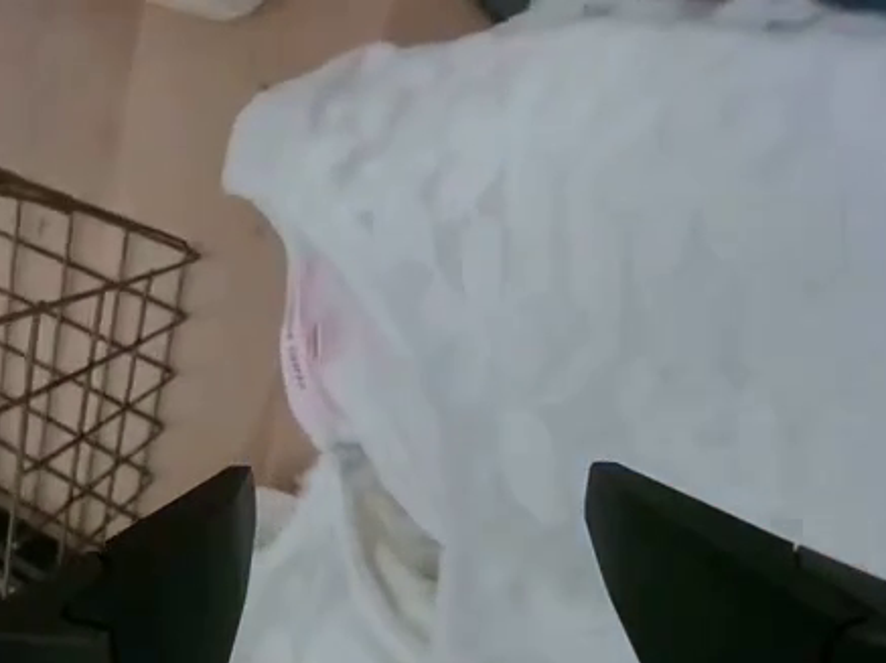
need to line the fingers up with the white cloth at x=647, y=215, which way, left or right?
right

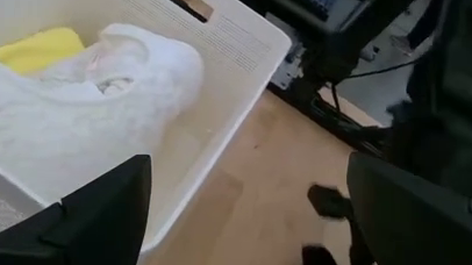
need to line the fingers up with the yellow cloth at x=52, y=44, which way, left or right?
left

